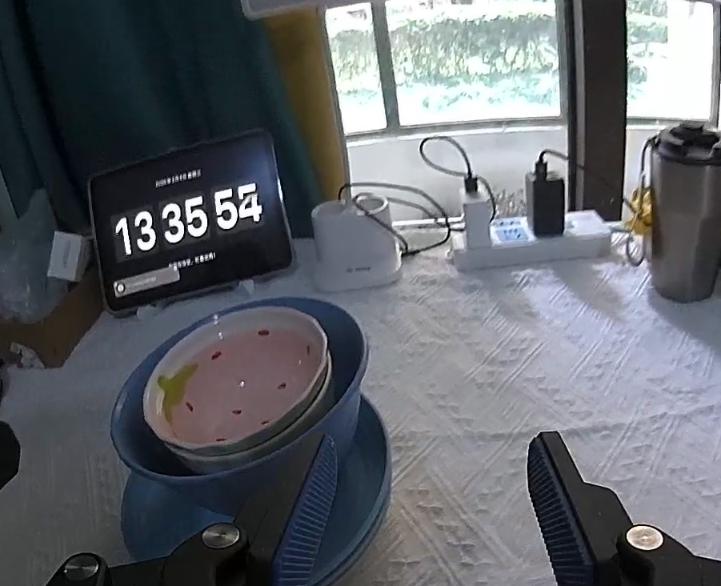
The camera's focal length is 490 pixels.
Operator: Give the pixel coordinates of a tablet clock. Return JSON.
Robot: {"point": [190, 226]}
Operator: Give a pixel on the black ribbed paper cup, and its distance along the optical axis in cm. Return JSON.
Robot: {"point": null, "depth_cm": null}
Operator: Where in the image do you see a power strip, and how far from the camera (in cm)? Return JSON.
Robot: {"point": [530, 246], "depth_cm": 52.2}
